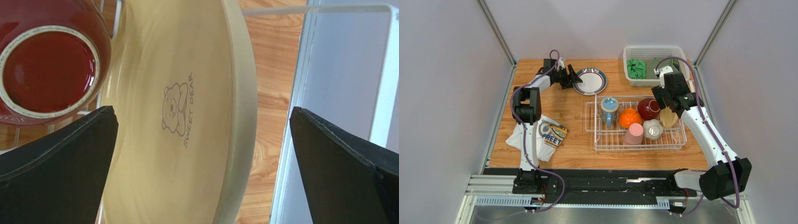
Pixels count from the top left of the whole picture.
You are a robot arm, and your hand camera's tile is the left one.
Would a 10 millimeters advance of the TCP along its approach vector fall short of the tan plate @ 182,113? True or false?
True.
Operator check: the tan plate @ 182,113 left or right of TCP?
left
